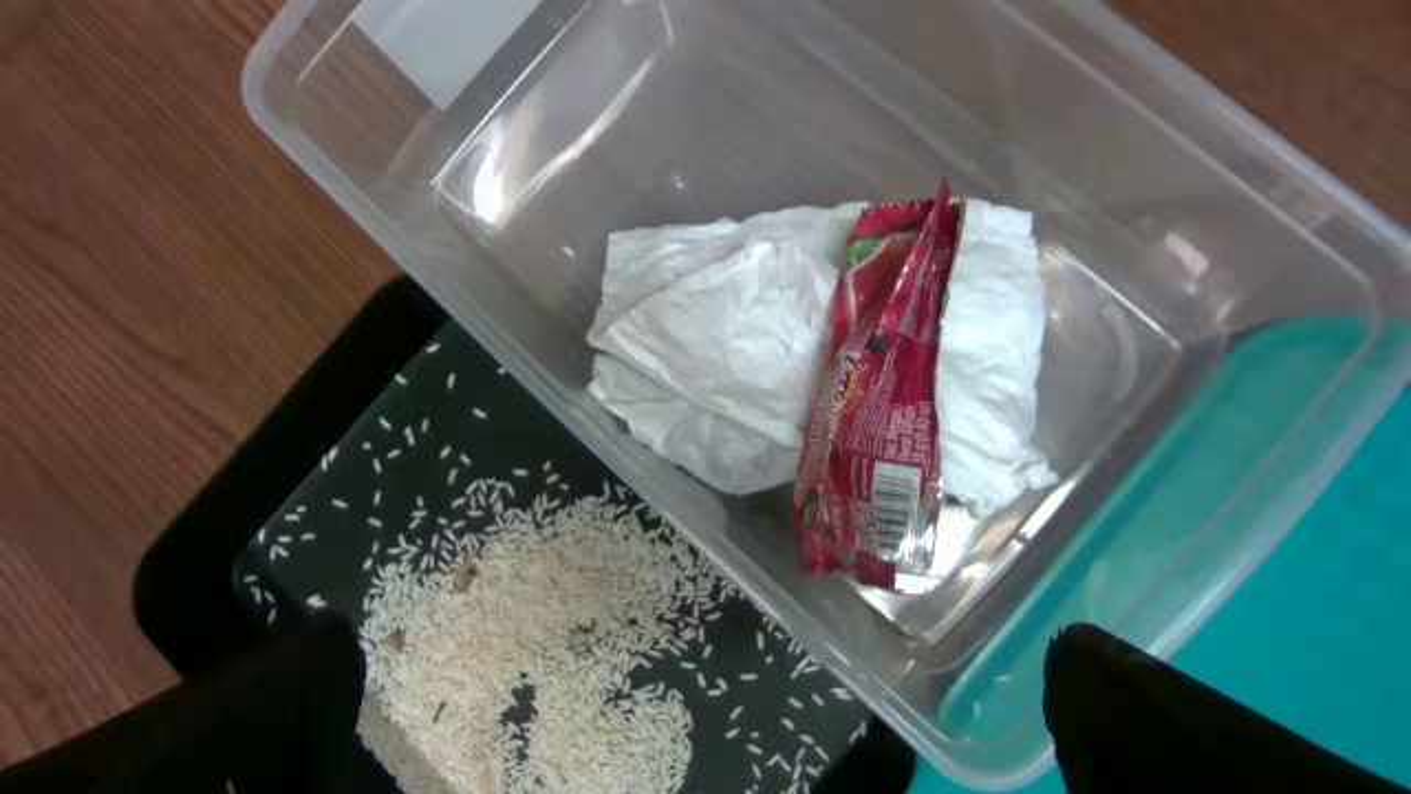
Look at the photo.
Judging from the image, the small red printed wrapper at (869, 464) is about 13 cm long.
The depth of the small red printed wrapper at (869, 464) is 24 cm.
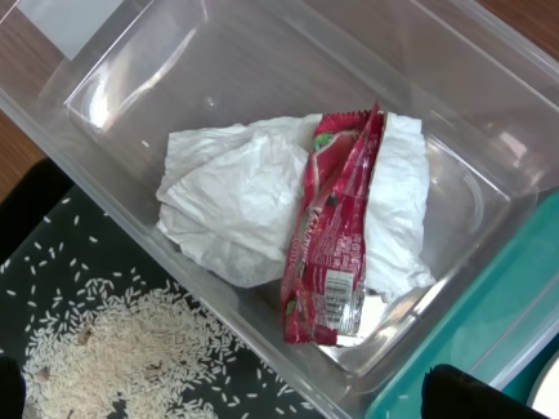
Judging from the image, the red wrapper at (322, 294) is about 13 cm long.
The depth of the red wrapper at (322, 294) is 24 cm.
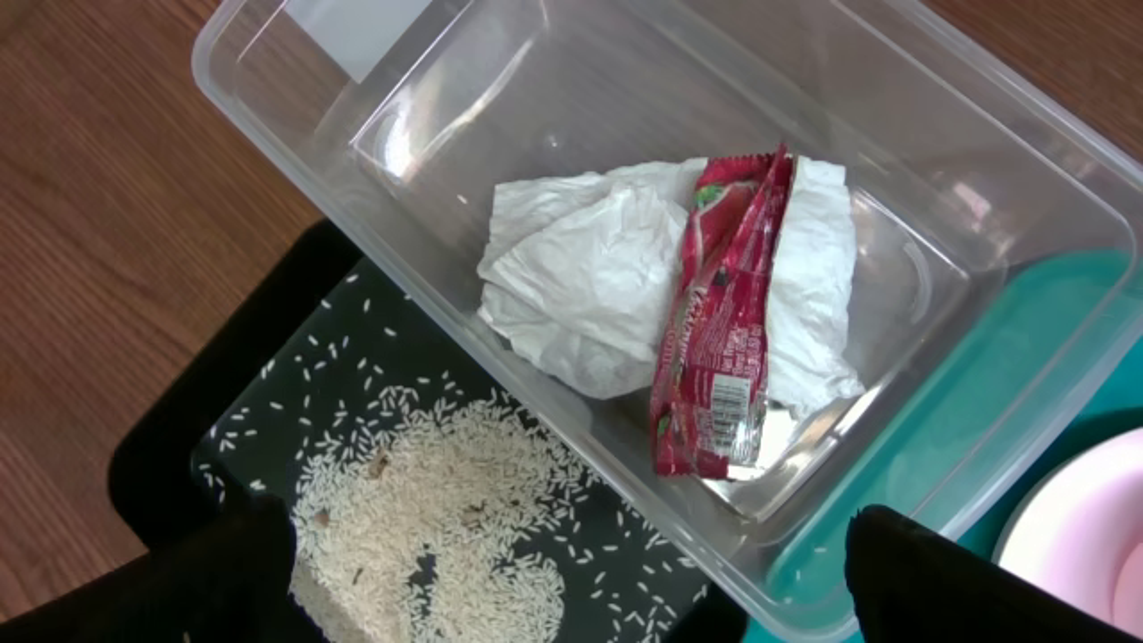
The depth of the red wrapper at (708, 386) is 24 cm.
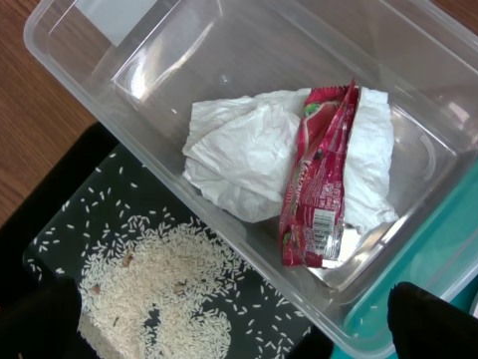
The depth of the red wrapper at (311, 219) is 24 cm.
